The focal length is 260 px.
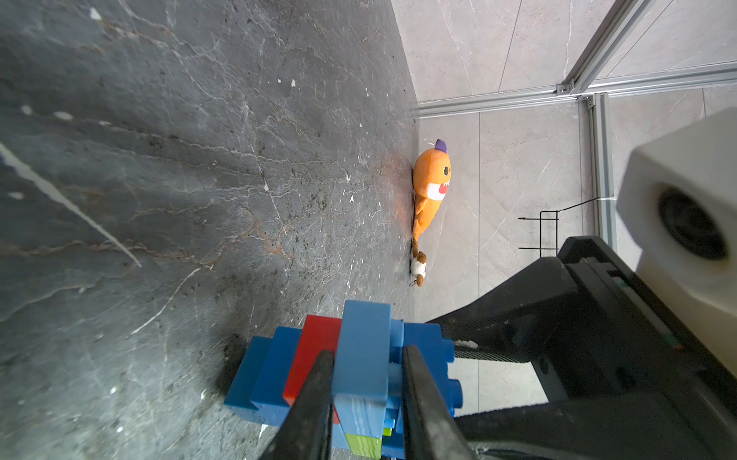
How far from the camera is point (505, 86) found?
70.7 cm

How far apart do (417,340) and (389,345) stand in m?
0.021

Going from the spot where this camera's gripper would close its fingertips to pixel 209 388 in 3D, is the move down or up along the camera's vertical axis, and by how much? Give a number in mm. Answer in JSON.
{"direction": "down", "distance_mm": 27}

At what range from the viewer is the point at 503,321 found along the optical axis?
11.9cm

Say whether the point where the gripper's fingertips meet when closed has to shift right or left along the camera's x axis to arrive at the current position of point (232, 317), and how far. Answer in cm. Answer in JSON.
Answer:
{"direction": "left", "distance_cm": 7.3}

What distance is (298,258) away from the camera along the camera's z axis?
0.643 ft

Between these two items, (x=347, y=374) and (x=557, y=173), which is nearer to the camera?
(x=347, y=374)

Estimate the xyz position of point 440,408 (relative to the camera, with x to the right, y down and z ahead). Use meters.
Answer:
(0.019, 0.045, 0.066)

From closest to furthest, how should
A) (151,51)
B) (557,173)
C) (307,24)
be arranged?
1. (151,51)
2. (307,24)
3. (557,173)

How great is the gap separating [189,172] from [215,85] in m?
0.044

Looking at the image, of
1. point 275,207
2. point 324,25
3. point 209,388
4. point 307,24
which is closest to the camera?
point 209,388

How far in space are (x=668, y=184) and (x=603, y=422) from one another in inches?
2.74

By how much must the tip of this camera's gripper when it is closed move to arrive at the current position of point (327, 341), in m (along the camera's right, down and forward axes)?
(-0.016, -0.004, 0.011)

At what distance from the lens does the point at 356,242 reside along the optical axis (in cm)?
30.9

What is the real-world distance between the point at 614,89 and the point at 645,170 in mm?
853

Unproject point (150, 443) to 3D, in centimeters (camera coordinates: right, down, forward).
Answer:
(-8.6, 8.4, 10.3)

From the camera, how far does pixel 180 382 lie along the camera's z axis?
0.372ft

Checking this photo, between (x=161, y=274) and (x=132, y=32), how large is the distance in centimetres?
8.6

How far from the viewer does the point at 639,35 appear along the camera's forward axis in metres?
0.522

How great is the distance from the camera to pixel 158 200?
4.09 inches

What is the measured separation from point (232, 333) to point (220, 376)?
0.019 metres

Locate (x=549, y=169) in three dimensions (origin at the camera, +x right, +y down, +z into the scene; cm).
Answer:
(49.7, -13.0, 70.1)

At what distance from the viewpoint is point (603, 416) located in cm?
8.2

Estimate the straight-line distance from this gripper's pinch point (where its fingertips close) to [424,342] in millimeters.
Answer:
29

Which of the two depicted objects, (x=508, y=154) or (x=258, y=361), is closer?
(x=258, y=361)

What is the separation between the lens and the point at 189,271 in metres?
0.116

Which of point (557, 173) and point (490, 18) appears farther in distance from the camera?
point (557, 173)
